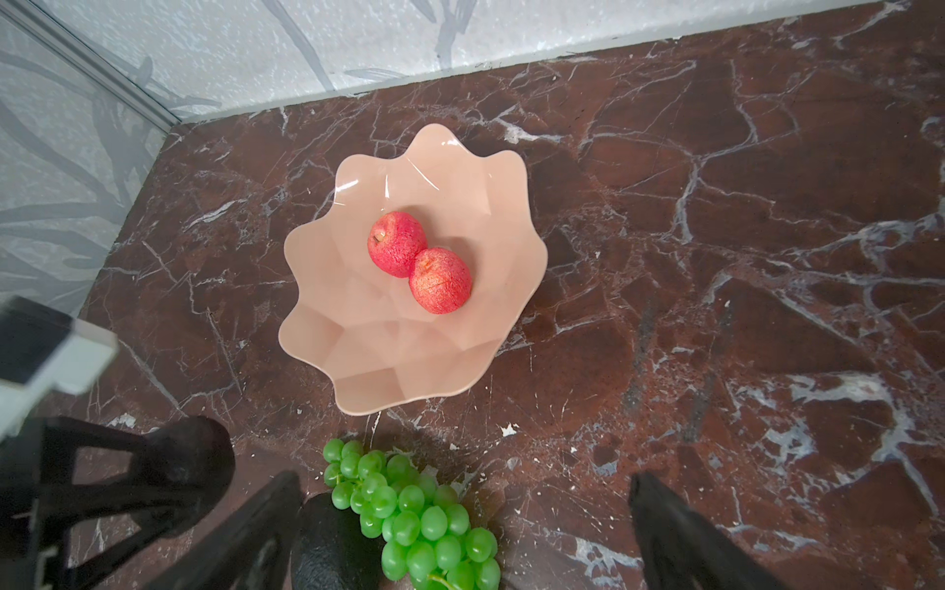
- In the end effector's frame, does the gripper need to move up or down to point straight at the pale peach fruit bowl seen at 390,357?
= down
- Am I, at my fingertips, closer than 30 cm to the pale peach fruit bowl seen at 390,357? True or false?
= true
